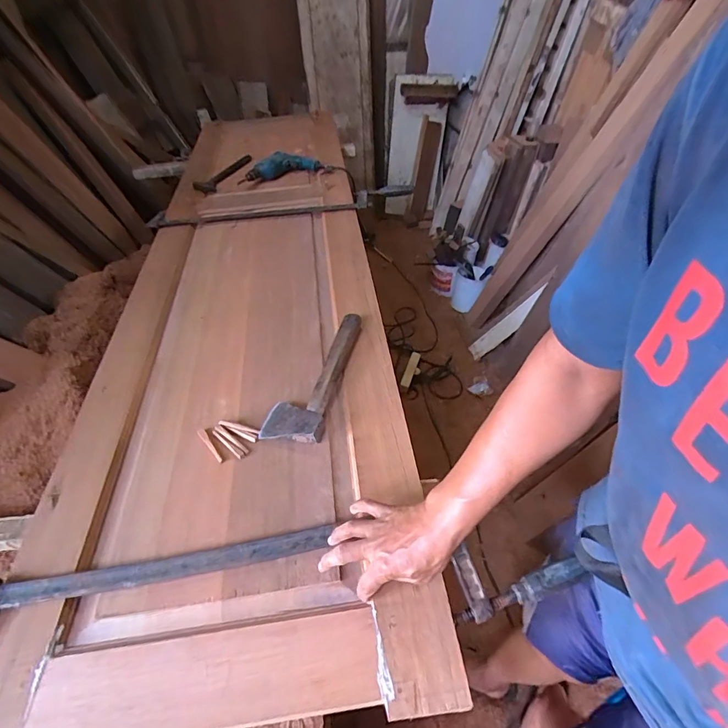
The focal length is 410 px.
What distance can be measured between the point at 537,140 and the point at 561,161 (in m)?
0.527

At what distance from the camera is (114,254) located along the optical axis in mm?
1614

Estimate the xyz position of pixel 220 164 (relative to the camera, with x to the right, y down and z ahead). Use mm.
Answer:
(-609, -850, 1758)

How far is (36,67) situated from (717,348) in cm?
202.0

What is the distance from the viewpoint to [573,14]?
2.063m

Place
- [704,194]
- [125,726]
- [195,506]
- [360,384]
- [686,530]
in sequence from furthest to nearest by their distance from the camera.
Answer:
[360,384], [195,506], [125,726], [686,530], [704,194]

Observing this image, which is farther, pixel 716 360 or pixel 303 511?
pixel 303 511

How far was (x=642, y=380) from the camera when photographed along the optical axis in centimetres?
27.7

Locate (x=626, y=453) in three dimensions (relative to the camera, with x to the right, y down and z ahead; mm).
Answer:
(200, 68, 316)

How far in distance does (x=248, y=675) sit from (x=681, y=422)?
0.530 m

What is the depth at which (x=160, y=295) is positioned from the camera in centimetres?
105.6

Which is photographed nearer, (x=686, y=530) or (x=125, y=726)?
(x=686, y=530)

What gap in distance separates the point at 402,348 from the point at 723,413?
1.742 m

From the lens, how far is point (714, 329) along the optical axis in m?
0.214

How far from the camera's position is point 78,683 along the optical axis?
1.619ft

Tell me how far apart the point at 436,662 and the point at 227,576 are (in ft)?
0.955

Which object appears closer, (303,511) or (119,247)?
(303,511)

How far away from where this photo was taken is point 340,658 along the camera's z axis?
500mm

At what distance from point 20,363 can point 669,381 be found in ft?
4.162

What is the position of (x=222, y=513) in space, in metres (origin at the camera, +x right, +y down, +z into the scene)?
(-0.217, 0.228, 0.633)

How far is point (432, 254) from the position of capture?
2425 mm

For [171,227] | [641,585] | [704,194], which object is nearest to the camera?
[704,194]

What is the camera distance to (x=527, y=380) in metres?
0.440
